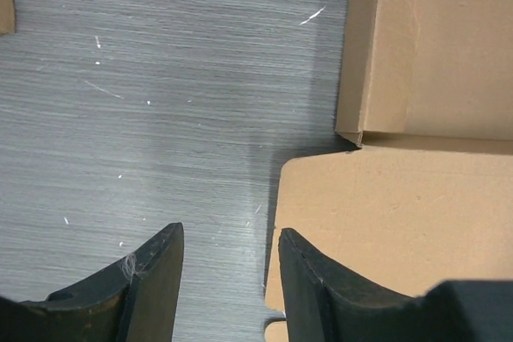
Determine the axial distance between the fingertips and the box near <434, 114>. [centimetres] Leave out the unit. 16.2
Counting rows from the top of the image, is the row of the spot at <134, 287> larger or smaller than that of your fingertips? larger
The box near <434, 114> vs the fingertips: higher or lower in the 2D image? higher
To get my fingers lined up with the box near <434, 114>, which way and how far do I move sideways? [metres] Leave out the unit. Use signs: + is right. 0.180
